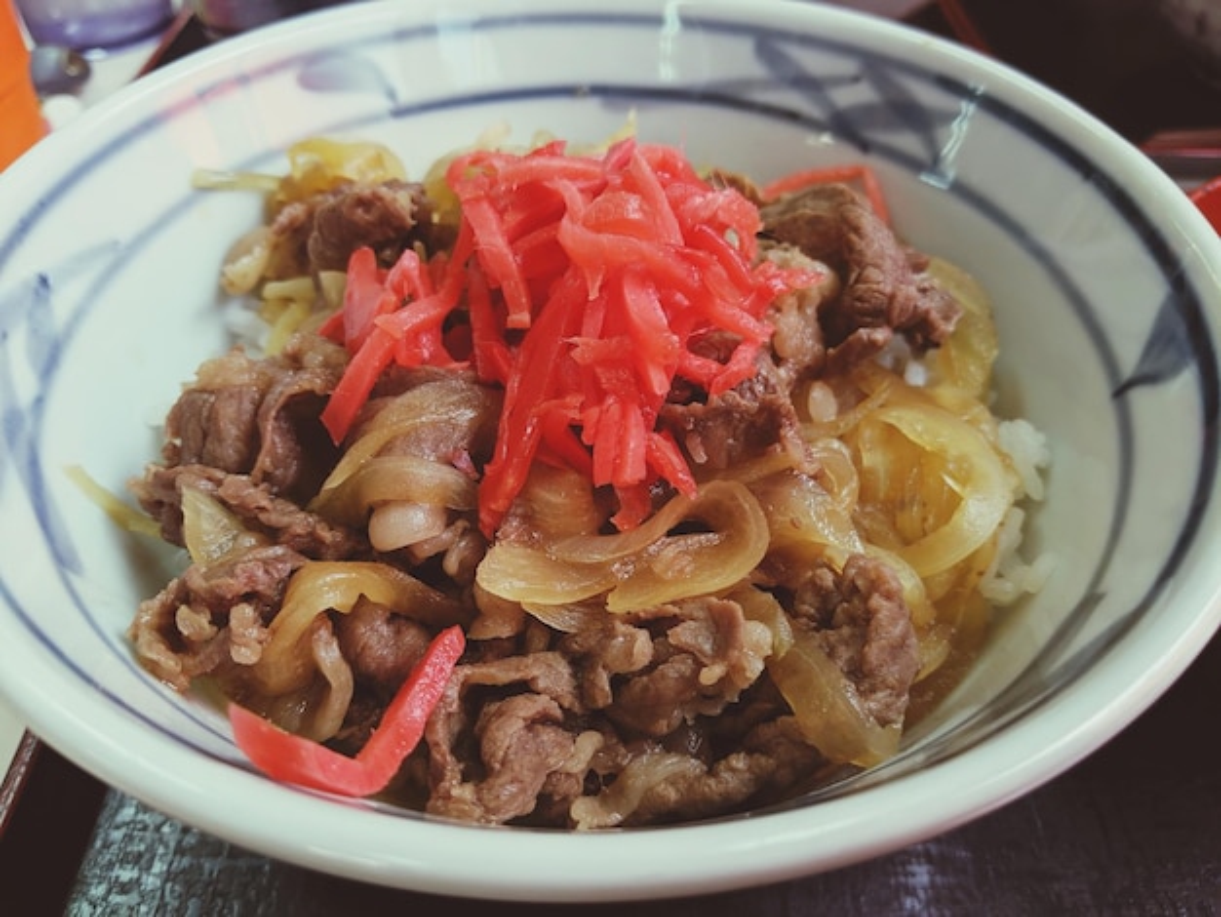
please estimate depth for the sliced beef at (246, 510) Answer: About 231 millimetres.
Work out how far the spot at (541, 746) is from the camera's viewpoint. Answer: Somewhere near 214 millimetres.
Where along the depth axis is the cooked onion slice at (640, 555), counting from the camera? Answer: Depth: 227 millimetres.
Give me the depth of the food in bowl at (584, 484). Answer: Depth: 231 millimetres.
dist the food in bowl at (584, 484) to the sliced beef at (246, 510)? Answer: approx 48 millimetres
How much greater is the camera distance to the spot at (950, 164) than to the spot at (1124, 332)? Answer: 39 millimetres behind.
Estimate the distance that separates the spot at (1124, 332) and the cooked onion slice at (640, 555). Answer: Straight line: 85 millimetres.
